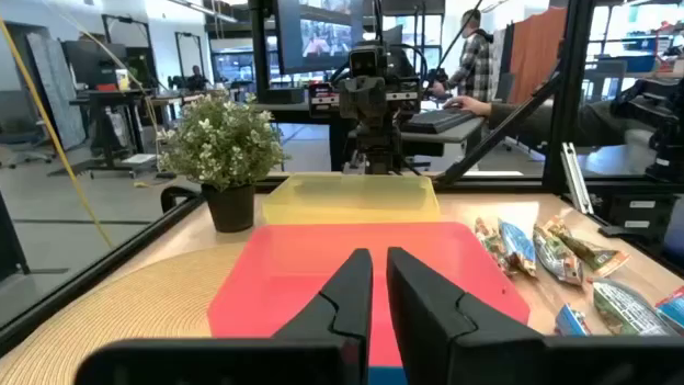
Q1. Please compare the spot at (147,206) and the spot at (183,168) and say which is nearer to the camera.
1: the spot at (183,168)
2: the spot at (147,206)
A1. 1

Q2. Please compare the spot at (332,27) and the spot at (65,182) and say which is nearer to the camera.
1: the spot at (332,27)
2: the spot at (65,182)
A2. 1

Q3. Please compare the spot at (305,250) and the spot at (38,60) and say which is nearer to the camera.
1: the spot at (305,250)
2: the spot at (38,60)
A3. 1

